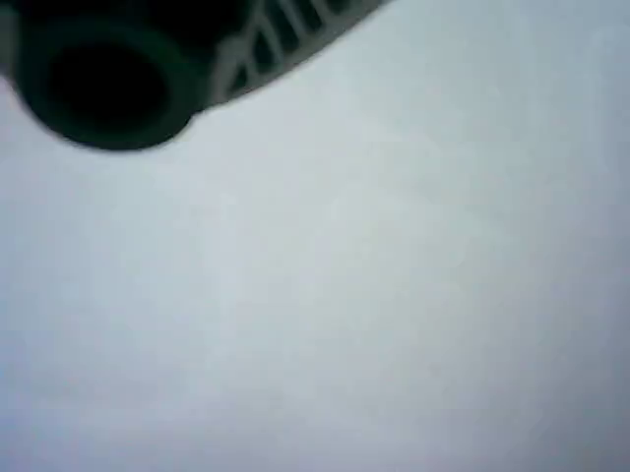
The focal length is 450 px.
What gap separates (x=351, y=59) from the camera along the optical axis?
199 mm

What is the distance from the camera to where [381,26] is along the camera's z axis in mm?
194

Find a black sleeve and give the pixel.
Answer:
(109,92)
